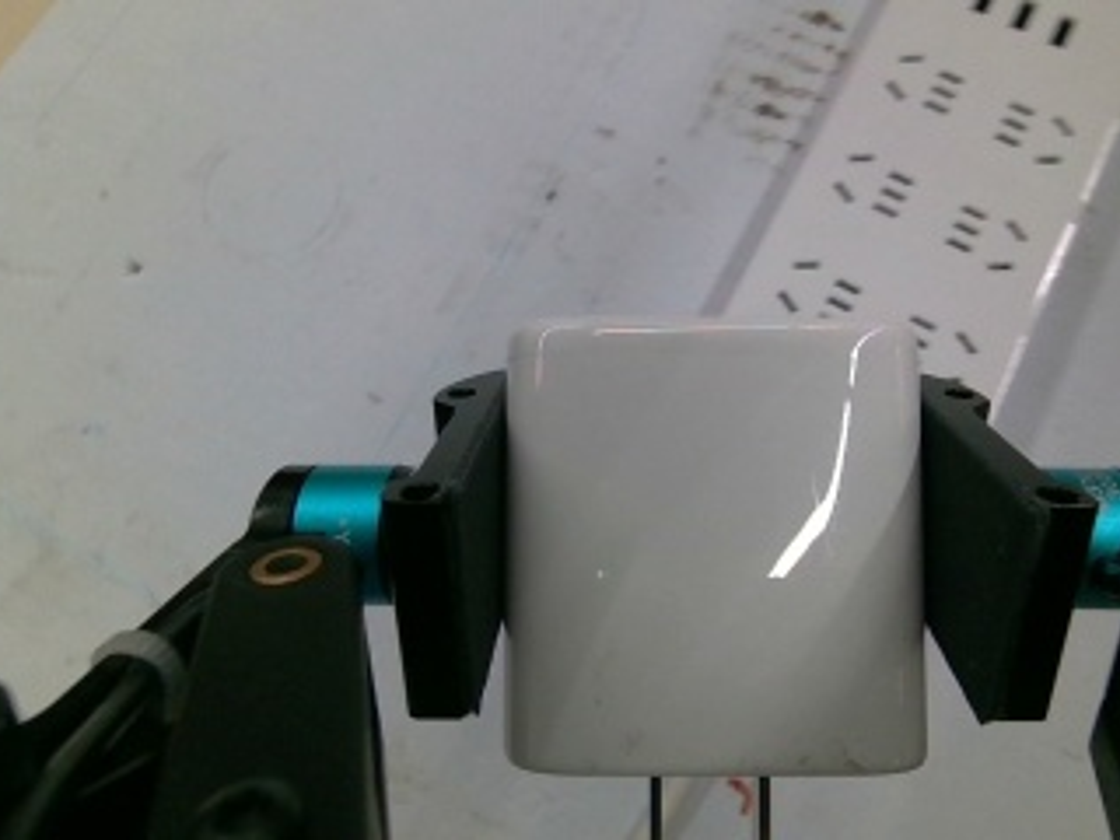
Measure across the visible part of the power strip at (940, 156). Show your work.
True size ≈ 8.5 cm
Opposite edges: (830, 109), (1077, 215)
Size in the image = √((1077 - 830)² + (215 - 109)²) = 269 px
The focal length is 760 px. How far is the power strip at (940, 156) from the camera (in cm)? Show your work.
Depth = focal length · true size / size in the image = 760 · 8.5 / 269 = 24.0 cm
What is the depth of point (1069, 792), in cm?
22.8
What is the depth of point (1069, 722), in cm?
23.2
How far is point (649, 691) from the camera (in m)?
0.090
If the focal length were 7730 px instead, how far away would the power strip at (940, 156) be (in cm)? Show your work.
Depth = focal length · true size / size in the image = 7730 · 8.5 / 269 = 244.3 cm
